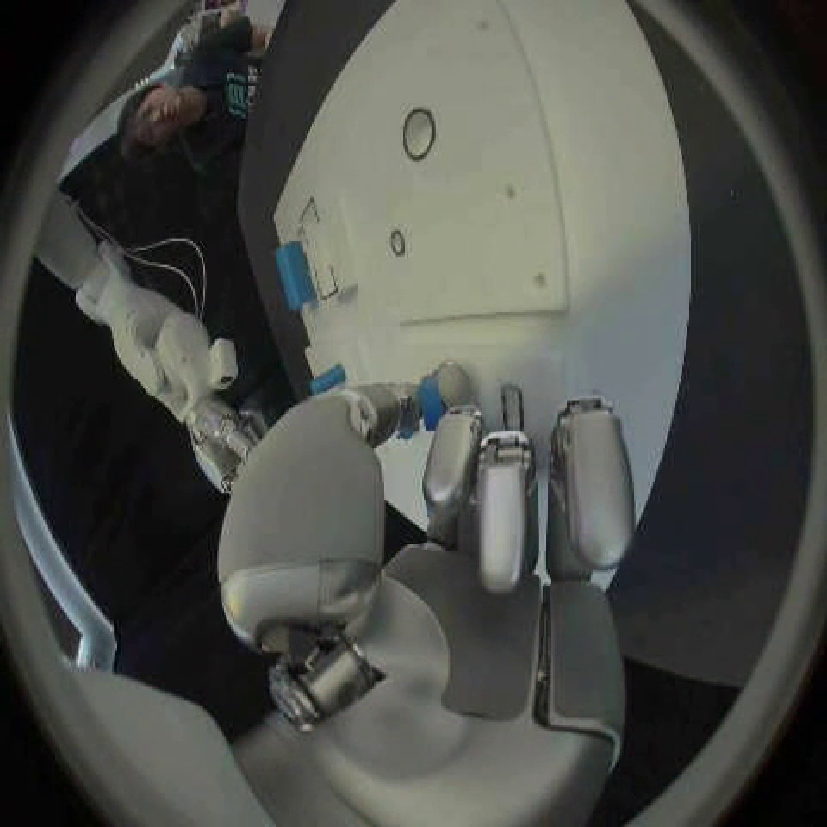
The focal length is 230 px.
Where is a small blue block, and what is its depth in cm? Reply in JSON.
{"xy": [293, 267], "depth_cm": 21.3}
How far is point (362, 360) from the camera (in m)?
0.22
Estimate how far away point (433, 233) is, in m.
0.11
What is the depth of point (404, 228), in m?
0.12
